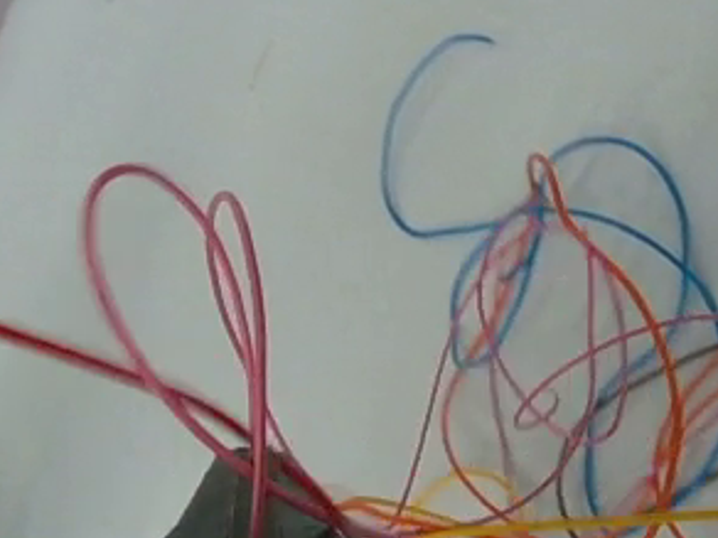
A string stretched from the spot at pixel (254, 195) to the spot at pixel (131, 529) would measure 6.4 inches.
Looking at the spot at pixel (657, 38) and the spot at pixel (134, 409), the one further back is the spot at pixel (134, 409).
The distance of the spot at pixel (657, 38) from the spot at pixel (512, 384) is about 4.9 inches.
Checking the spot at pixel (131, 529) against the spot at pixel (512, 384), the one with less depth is the spot at pixel (512, 384).
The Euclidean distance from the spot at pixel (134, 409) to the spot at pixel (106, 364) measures 1.1 inches.
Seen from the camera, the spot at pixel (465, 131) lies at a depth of 14.6 inches.
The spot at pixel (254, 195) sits 17.0 inches from the camera.
